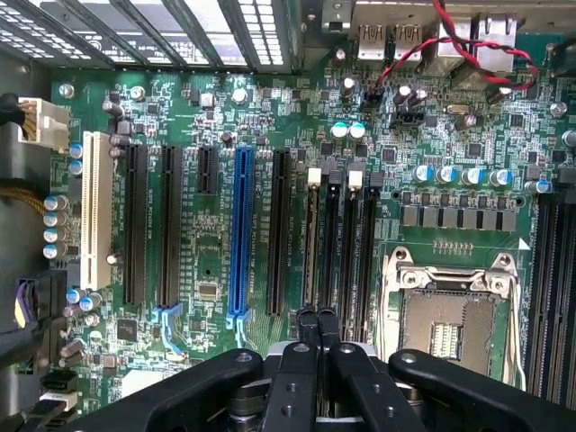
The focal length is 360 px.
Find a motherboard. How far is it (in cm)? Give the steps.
Pixel: (235, 202)
Opposite edges: (47, 239), (538, 211)
Size in the image = sqrt((538 - 47)**2 + (239 - 211)**2) = 492 px
Physical size ~ 27.1 cm
Depth = focal length * physical size / size in the image = 360 * 27.1 / 492 = 19.8 cm
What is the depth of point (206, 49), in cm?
16.9
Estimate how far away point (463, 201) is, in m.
0.19
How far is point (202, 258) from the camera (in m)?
0.20
